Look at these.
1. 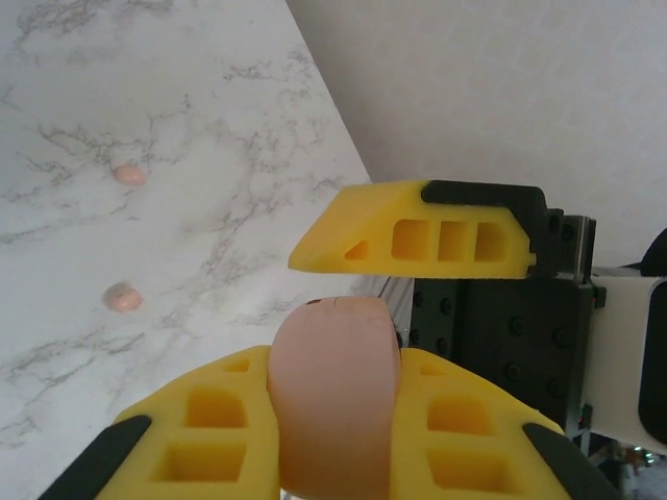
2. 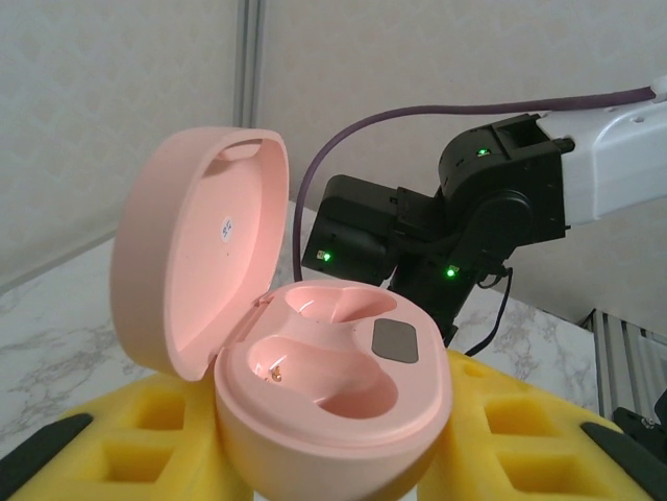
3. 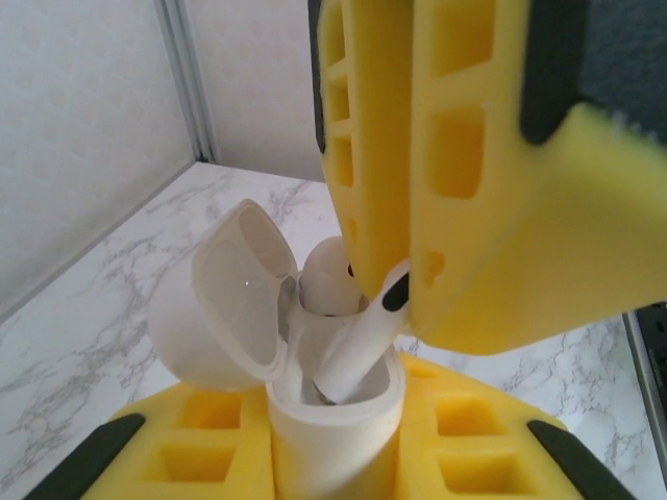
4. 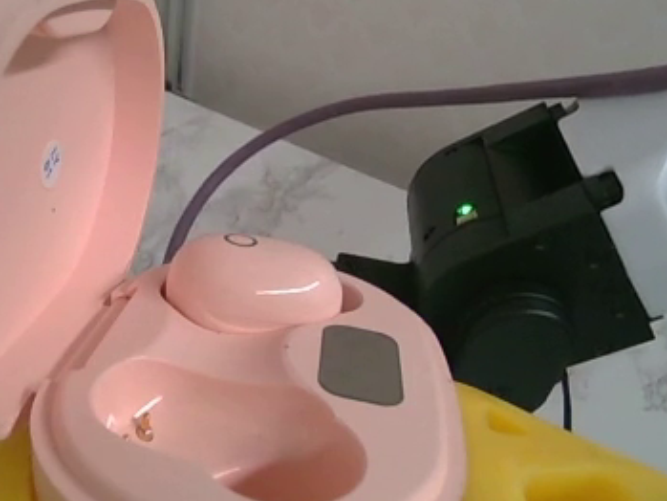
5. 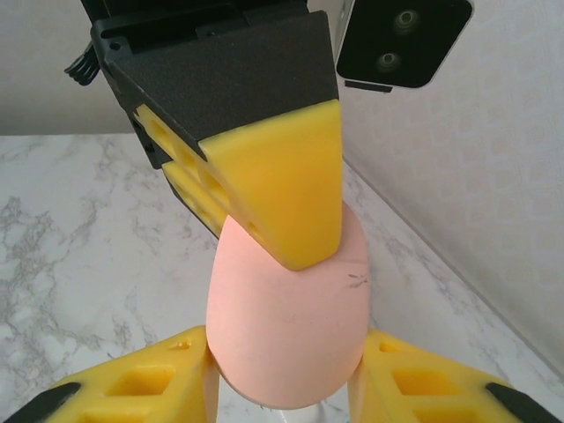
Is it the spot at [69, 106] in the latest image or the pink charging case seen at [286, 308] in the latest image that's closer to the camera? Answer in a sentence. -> Measured from the camera, the closer of the spot at [69, 106] in the latest image and the pink charging case seen at [286, 308] in the latest image is the pink charging case seen at [286, 308] in the latest image.
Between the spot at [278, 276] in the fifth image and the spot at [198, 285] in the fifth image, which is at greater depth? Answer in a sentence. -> Ranking the spot at [278, 276] in the fifth image and the spot at [198, 285] in the fifth image by depth, the farther comes out as the spot at [198, 285] in the fifth image.
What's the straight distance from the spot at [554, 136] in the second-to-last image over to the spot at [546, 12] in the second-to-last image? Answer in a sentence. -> distance from the spot at [554, 136] in the second-to-last image to the spot at [546, 12] in the second-to-last image is roughly 0.47 m
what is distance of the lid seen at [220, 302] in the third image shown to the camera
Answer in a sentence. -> The camera sees the lid seen at [220, 302] in the third image shown at a depth of 0.06 m.
